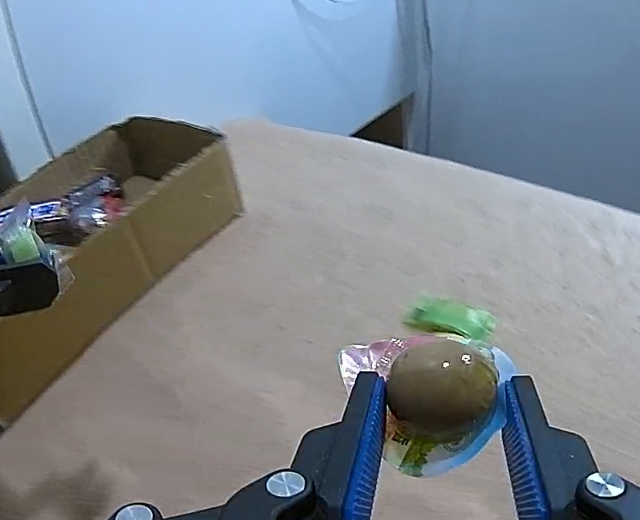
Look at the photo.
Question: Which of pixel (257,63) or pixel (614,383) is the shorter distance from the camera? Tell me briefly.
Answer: Of pixel (257,63) and pixel (614,383), the shallower in depth is pixel (614,383).

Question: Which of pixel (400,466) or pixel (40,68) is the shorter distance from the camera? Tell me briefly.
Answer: Of pixel (400,466) and pixel (40,68), the shallower in depth is pixel (400,466).

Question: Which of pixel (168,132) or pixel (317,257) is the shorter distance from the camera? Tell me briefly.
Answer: Of pixel (168,132) and pixel (317,257), the shallower in depth is pixel (317,257).

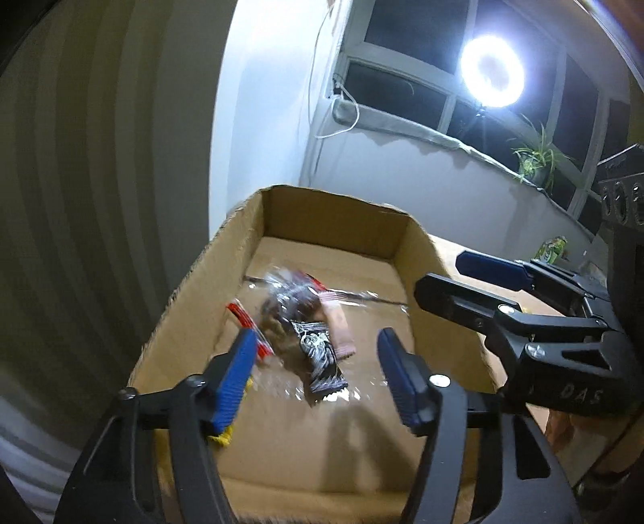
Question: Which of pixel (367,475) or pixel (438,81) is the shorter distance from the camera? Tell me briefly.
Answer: Of pixel (367,475) and pixel (438,81), the shallower in depth is pixel (367,475).

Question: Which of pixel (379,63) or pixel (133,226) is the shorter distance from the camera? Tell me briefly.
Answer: Of pixel (379,63) and pixel (133,226), the shallower in depth is pixel (133,226).

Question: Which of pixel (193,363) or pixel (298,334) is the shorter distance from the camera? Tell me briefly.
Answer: Of pixel (193,363) and pixel (298,334), the shallower in depth is pixel (193,363).

